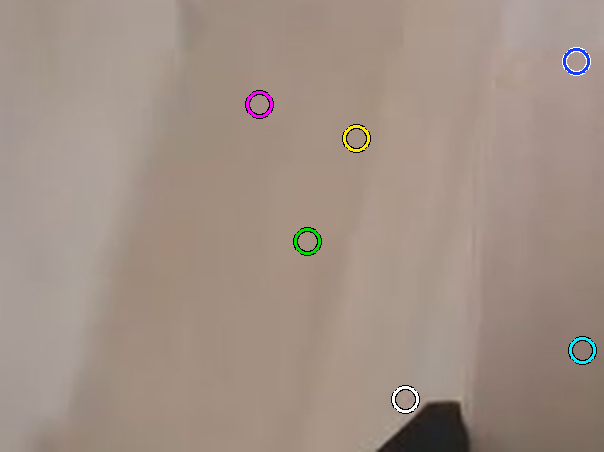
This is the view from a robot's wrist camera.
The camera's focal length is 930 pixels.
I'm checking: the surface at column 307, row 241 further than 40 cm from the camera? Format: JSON {"estimate": false}
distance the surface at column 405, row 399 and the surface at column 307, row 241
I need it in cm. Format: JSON {"estimate_cm": 3.6}
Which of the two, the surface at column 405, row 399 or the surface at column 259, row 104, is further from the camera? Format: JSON {"estimate": "surface at column 259, row 104"}
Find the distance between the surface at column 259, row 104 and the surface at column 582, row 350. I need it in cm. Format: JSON {"estimate_cm": 11.2}
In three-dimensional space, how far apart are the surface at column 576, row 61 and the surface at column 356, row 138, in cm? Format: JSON {"estimate_cm": 8.9}
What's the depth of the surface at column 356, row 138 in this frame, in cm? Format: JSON {"estimate_cm": 18.4}
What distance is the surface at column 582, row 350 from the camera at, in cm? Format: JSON {"estimate_cm": 9.5}
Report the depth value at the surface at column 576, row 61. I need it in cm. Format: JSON {"estimate_cm": 9.6}
